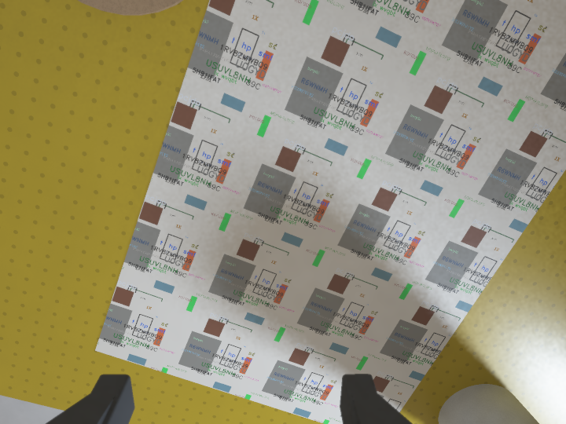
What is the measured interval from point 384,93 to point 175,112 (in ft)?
0.359

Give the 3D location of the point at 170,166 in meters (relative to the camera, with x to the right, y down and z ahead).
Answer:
(-0.062, -0.025, 0.223)

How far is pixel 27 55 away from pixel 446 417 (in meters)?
0.331

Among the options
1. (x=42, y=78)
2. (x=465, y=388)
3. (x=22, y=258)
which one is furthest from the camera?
(x=465, y=388)

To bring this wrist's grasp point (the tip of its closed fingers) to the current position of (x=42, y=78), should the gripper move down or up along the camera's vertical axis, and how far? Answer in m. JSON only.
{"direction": "up", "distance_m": 0.122}

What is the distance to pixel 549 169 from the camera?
0.226 metres

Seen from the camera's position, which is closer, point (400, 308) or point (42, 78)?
point (42, 78)

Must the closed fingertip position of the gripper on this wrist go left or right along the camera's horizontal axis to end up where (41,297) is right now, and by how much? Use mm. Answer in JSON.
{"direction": "left", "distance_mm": 136}

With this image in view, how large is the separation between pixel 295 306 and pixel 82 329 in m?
0.137

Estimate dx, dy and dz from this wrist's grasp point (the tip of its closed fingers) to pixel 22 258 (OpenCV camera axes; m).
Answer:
(-0.142, -0.026, 0.120)

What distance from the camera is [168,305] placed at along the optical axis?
254 mm

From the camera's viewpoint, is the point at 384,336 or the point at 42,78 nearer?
the point at 42,78

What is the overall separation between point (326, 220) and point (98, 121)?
13.5 cm

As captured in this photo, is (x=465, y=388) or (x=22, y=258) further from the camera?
(x=465, y=388)

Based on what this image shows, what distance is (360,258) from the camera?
24.4cm

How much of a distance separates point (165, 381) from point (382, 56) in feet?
0.796

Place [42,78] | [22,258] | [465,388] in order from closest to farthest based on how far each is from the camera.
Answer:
[42,78]
[22,258]
[465,388]

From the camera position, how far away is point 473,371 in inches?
10.80

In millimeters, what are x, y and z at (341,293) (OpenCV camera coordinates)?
(36, 51, 252)

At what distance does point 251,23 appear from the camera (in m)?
0.198

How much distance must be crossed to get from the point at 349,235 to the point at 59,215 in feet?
0.550

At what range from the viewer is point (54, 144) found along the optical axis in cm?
21.8

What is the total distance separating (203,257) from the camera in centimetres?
24.3

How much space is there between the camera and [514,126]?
0.217 meters

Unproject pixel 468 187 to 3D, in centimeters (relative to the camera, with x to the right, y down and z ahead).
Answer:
(10.4, -1.4, 22.9)

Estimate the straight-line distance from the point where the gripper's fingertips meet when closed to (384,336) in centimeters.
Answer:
16.5

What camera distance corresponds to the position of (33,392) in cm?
27.7
